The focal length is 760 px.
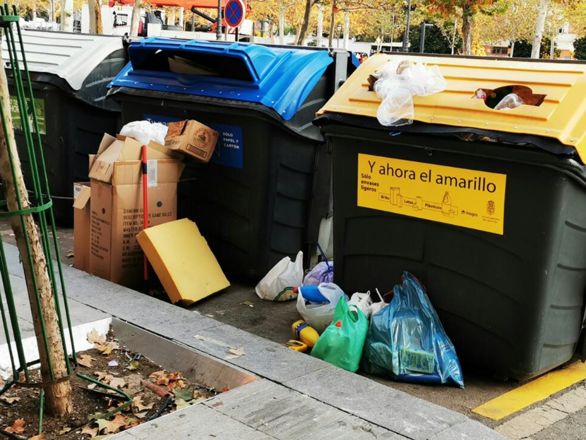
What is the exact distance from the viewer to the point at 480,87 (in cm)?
377

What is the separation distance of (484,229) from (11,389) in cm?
227

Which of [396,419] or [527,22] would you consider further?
[527,22]

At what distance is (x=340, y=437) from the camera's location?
9.38 feet

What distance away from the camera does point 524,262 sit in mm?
3550

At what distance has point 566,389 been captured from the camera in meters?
3.79

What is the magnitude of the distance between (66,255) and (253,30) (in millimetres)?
45794

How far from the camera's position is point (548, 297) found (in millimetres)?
3558

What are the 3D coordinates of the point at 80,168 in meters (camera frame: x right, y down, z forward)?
(-1.84, -0.44, 6.64)

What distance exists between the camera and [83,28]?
3815 cm

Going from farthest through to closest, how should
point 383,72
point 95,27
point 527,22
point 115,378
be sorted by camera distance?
point 527,22 > point 95,27 > point 383,72 > point 115,378

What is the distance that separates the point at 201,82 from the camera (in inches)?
211

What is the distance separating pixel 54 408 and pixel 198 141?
2469 millimetres

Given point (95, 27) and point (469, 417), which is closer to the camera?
point (469, 417)

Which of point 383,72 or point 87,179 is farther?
point 87,179

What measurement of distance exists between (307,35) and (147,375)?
43.9 meters

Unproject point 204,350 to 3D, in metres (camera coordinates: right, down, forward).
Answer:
(-0.42, 0.62, 3.66)

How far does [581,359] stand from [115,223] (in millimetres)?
2937

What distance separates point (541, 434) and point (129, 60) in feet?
15.9

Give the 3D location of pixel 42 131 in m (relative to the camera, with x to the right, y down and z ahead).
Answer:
(-2.17, -0.76, 6.66)

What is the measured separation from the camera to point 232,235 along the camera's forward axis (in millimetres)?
5351

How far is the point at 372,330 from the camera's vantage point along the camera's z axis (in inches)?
153

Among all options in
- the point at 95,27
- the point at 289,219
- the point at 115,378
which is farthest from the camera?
the point at 95,27
